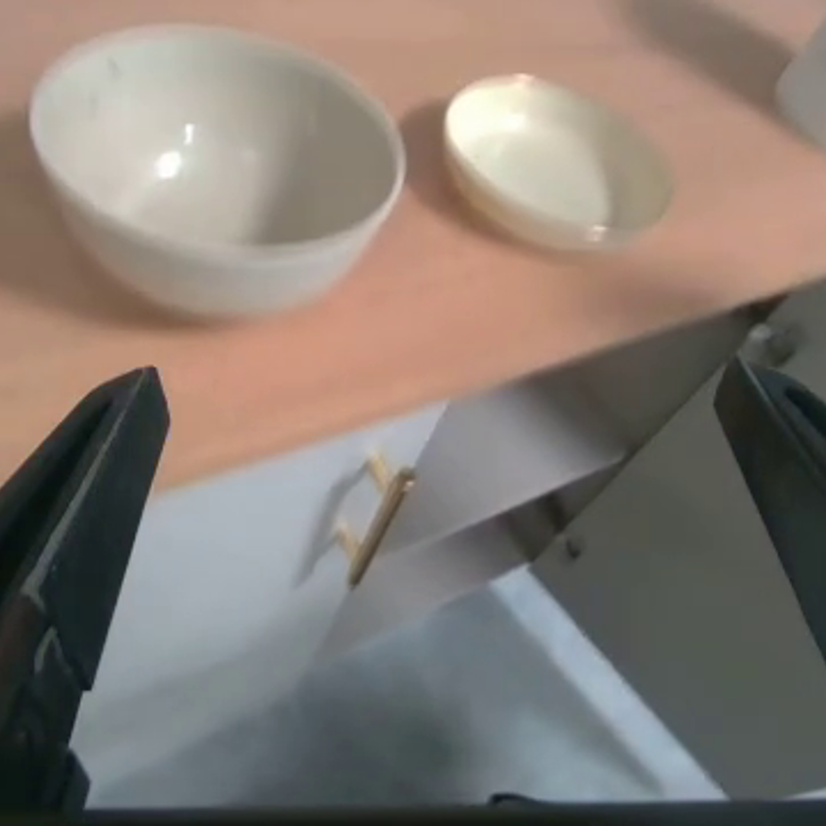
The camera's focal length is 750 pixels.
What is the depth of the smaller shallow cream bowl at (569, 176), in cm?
44.6
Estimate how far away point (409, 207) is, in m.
0.410
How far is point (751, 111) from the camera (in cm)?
60.8
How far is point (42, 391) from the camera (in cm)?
29.7
